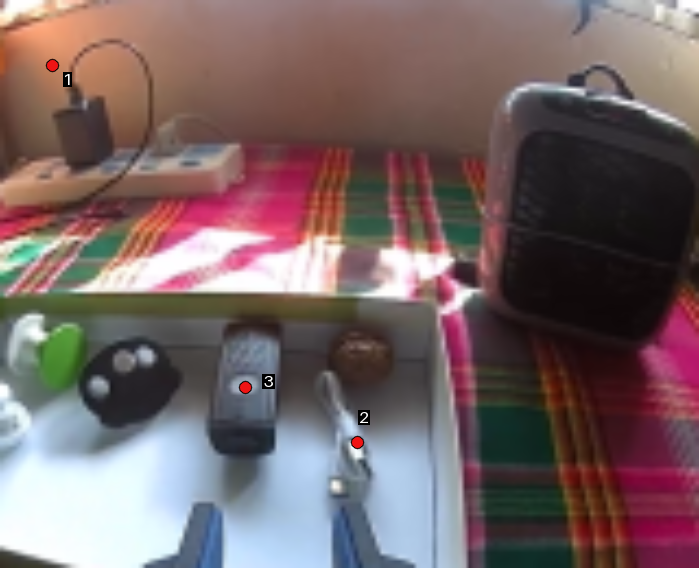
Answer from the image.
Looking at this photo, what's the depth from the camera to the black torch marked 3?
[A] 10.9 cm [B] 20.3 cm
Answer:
B
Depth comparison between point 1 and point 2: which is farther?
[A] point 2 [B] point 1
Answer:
B
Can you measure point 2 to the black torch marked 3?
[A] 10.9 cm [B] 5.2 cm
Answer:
B
